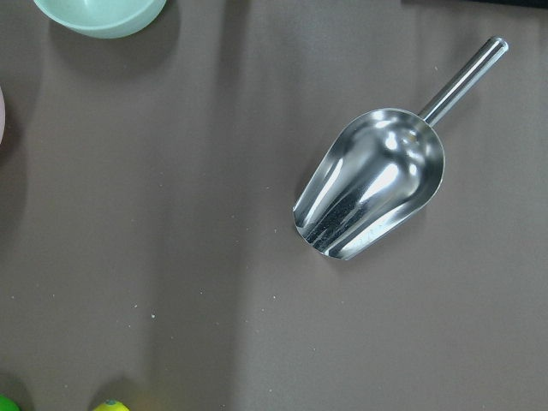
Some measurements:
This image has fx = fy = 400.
<question>Estimate the camera's range to the metal scoop at column 372, row 184.</question>
<answer>36.0 centimetres.</answer>
<question>If I'm looking through this camera, how far away is point column 226, row 375?</question>
<answer>37.7 centimetres.</answer>
<question>Where along the depth axis is point column 385, row 118, counting from the camera?</question>
<answer>35.1 centimetres.</answer>
<question>So is point column 155, row 86 further from the camera than 20 centimetres, would you say? (Y/N)</question>
<answer>Y.</answer>
<question>From the camera, how far is point column 525, row 27?</question>
<answer>38.9 centimetres.</answer>
<question>If I drew a straight line from point column 525, row 27 to point column 197, row 65, how long would it be?</question>
<answer>32.7 centimetres.</answer>
